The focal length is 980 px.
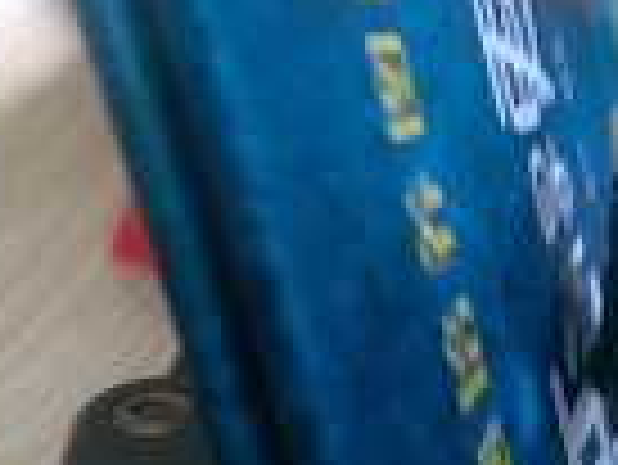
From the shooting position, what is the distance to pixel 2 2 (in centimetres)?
26.4

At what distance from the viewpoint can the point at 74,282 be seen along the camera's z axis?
0.269 m

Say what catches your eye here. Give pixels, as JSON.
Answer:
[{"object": "book", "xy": [421, 155]}]

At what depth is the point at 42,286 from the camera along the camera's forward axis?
26.6 cm

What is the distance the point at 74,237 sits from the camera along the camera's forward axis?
0.883ft

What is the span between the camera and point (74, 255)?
0.883 ft
